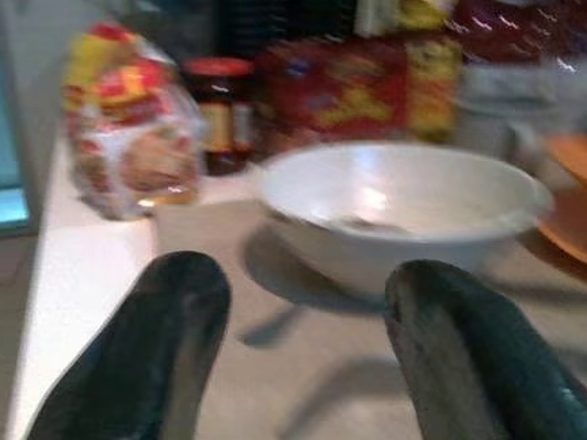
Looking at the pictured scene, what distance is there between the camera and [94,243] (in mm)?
410

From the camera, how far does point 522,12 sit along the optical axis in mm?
540

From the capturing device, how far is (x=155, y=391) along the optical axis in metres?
0.062

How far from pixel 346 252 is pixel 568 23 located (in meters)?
0.420

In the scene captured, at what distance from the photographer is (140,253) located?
1.291ft

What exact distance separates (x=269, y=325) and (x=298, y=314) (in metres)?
0.020

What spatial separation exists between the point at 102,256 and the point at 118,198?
6.5cm

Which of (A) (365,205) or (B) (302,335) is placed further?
(A) (365,205)

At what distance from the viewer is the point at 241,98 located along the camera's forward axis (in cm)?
52.9

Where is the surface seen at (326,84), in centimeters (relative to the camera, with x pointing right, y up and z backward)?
(2.8, 12.2, -49.7)

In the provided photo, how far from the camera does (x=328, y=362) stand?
0.275m

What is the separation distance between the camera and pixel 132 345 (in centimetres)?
6.8

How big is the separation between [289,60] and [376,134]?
109 mm

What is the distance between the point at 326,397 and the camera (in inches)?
9.90

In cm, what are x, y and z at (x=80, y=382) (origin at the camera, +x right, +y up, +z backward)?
(-2.5, -1.9, -6.3)

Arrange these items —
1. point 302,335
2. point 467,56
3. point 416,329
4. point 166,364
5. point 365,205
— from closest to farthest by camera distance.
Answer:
point 166,364
point 416,329
point 302,335
point 365,205
point 467,56

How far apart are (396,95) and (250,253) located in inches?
9.21

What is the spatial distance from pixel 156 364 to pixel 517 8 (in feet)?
1.882

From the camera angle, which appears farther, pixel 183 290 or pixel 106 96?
pixel 106 96

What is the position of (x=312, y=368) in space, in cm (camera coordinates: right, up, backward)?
(0.9, -7.3, -27.0)

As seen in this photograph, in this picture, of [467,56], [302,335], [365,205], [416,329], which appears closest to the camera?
[416,329]

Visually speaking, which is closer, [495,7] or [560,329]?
[560,329]

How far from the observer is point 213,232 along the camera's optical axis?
1.378 feet
